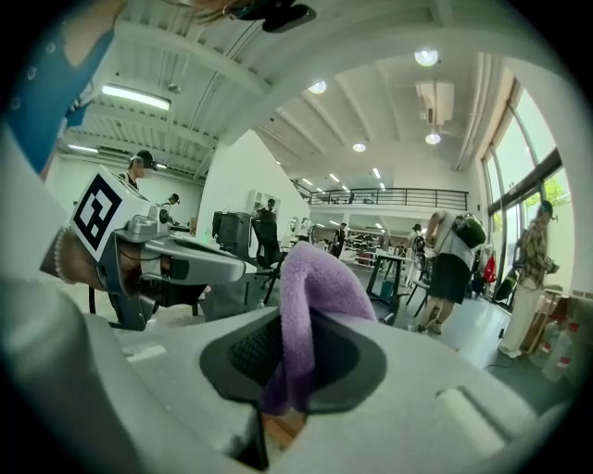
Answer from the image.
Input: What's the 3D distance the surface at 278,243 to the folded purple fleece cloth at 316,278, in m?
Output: 1.856 meters
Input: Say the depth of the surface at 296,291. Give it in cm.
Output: 8.2 centimeters
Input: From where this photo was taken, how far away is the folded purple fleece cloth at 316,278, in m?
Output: 0.091 meters
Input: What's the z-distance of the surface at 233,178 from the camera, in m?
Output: 2.841 meters
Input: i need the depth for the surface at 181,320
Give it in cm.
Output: 112.9 centimeters
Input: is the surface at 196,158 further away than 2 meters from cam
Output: yes
